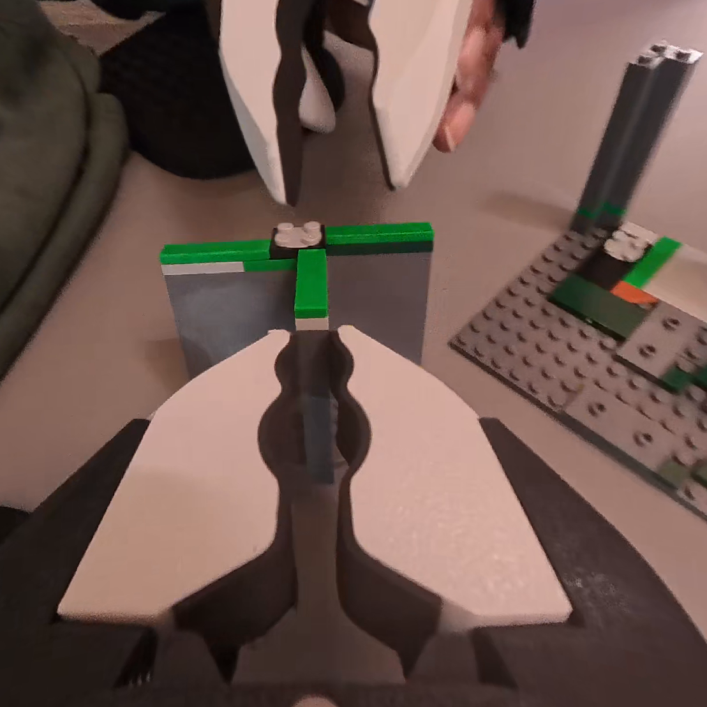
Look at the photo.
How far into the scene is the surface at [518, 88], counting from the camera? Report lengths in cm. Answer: Roughly 30 centimetres.
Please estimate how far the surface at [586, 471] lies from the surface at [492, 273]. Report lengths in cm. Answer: Roughly 9 centimetres.
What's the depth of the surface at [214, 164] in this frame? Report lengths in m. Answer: Roughly 0.28 metres.
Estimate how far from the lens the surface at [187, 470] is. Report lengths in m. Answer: Roughly 0.08 metres.
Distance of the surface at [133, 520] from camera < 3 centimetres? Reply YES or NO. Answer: NO.
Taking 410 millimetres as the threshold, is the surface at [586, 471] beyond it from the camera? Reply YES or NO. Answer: NO.
